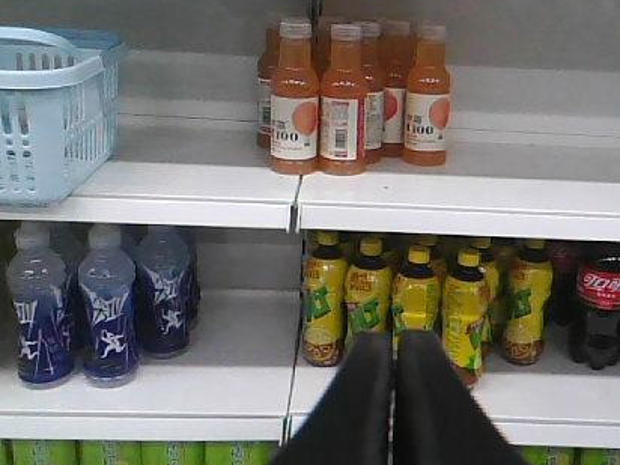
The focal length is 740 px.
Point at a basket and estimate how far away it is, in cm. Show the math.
Pixel: (14, 101)
Endpoints: (11, 203), (20, 29)
Apparent size = √((20 - 11)² + (203 - 29)²) = 174 px
True size ≈ 19.1 cm
Depth = focal length · true size / apparent size = 740 · 19.1 / 174 = 81.2 cm
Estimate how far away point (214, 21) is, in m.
1.168
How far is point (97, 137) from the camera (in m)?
0.937
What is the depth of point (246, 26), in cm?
117.2
